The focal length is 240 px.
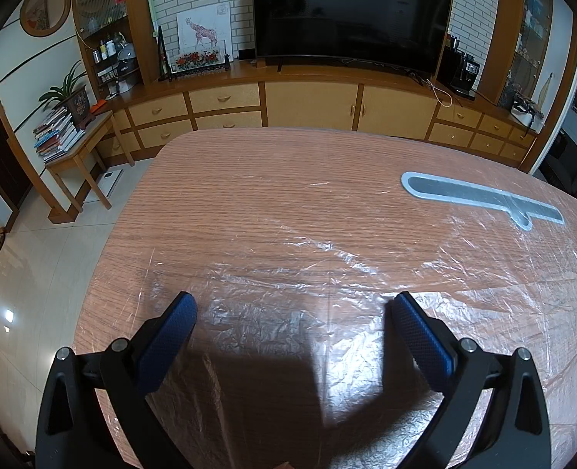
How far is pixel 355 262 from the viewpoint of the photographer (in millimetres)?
118

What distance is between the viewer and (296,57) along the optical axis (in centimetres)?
110.8

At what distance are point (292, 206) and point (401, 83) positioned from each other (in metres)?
1.45

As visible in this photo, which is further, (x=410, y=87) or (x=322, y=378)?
(x=410, y=87)

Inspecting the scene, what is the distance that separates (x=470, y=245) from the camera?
4.77 inches

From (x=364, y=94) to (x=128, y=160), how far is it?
5.331ft

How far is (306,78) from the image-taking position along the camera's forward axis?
1.07 meters

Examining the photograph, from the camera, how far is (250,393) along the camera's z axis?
8.3 centimetres

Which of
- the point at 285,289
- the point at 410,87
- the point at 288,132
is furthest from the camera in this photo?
the point at 410,87

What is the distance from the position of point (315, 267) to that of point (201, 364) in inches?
2.86

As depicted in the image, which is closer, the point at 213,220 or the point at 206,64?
the point at 213,220

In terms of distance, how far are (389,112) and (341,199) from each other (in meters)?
1.42

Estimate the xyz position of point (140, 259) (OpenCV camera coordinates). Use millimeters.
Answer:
(-87, 15, 119)

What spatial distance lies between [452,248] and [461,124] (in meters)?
1.75

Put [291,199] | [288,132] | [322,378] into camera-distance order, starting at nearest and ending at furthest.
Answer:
[322,378]
[291,199]
[288,132]

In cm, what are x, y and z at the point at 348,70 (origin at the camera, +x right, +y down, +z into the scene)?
(34.9, -97.5, 112.5)

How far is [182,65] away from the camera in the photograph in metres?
1.10

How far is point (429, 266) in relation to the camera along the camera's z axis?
11.5 centimetres

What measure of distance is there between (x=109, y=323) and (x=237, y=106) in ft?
4.42

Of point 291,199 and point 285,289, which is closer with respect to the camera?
point 285,289

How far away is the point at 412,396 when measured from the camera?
0.08m

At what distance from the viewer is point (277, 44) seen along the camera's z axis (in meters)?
1.02

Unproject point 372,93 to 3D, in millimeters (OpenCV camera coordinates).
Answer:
(480, -807, 1121)
